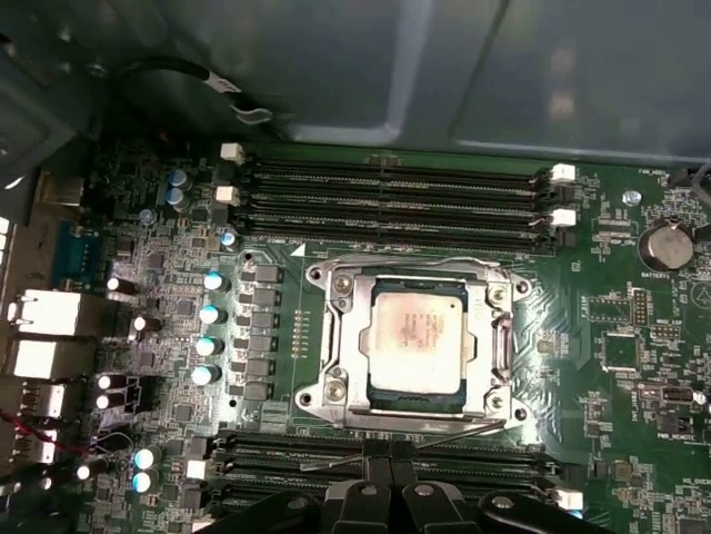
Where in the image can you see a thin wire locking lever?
(470, 433)

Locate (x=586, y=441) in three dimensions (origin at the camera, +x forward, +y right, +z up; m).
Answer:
(0.190, 0.101, -0.073)

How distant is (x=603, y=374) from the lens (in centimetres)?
19.5

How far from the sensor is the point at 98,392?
0.194 meters

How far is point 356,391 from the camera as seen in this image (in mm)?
187

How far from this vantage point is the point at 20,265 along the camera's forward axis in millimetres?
173

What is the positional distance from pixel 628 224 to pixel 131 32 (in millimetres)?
220

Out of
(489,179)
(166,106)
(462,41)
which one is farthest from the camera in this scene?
(489,179)

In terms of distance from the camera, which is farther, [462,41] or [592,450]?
[592,450]

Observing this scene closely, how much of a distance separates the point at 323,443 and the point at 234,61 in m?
0.156

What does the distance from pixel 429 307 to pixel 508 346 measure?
3.8 centimetres

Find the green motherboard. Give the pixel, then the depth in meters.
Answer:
(623, 333), 0.198 meters

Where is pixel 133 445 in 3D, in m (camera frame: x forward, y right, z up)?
(0.190, -0.097, -0.075)

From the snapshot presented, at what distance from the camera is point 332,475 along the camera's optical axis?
180 millimetres

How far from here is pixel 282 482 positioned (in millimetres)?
184

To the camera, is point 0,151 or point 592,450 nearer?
point 0,151

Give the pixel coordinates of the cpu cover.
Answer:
(339, 333)

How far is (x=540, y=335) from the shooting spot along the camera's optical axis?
0.197 metres

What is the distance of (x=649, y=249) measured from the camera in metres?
0.198

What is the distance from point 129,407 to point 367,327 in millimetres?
106
